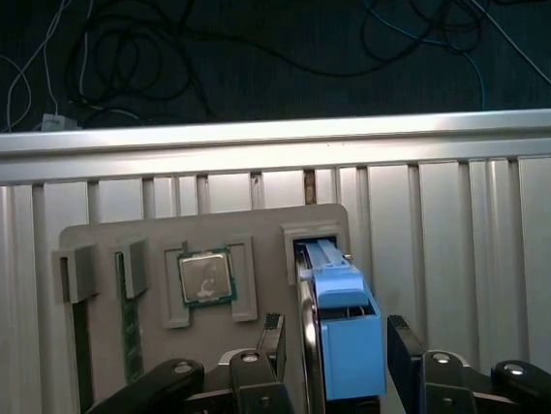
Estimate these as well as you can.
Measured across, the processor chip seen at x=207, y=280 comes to 0.034 metres.
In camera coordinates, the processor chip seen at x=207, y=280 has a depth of 0.262 metres.
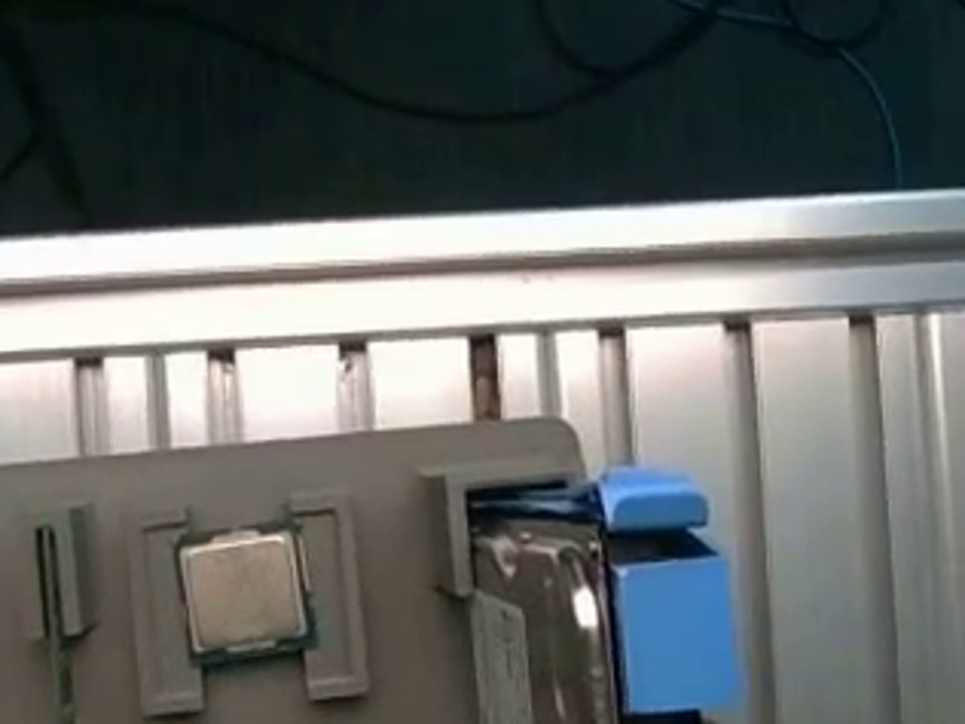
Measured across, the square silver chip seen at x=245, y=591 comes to 0.035 metres.
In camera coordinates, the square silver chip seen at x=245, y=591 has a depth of 0.344 metres.
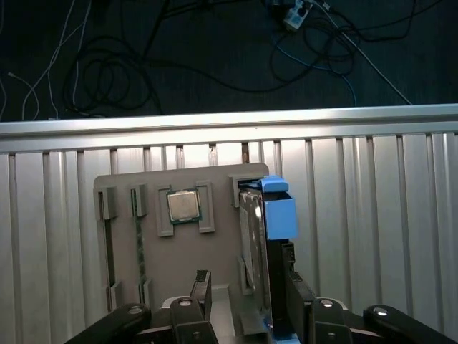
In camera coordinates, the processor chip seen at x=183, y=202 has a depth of 0.322 metres.
